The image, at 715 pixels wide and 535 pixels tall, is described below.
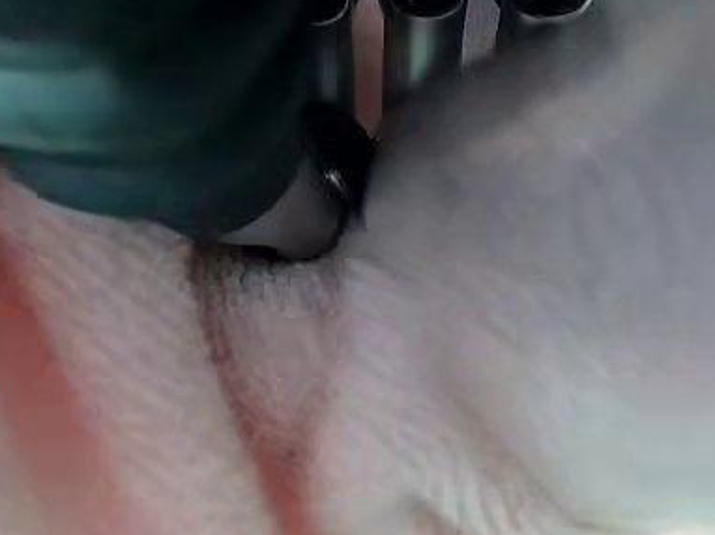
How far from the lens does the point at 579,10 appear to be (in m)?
0.122

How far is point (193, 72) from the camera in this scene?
7.5cm

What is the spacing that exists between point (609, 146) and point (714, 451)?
6.7 cm

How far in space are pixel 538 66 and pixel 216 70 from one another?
7.3cm

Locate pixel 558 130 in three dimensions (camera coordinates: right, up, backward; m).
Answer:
(0.040, 0.027, -0.115)

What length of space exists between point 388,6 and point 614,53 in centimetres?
4.7

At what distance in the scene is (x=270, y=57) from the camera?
83 mm

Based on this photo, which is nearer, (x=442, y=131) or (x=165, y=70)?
(x=165, y=70)

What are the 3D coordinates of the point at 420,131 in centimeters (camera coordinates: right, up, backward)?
(1.4, 2.9, -12.6)

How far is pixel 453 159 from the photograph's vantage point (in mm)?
119

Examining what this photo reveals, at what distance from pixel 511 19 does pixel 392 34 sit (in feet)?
0.086

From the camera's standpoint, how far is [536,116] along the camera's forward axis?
0.383 ft

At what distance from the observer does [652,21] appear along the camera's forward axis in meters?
0.114

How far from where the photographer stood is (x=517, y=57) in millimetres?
124

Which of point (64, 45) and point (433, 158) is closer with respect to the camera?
point (64, 45)

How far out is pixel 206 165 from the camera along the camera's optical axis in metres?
0.089

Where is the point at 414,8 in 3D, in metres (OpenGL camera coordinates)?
(0.012, 0.055, -0.124)

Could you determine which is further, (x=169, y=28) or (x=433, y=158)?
(x=433, y=158)

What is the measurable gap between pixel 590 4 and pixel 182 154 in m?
0.091

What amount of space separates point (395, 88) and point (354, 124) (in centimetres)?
1.9

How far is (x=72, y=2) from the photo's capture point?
62 mm
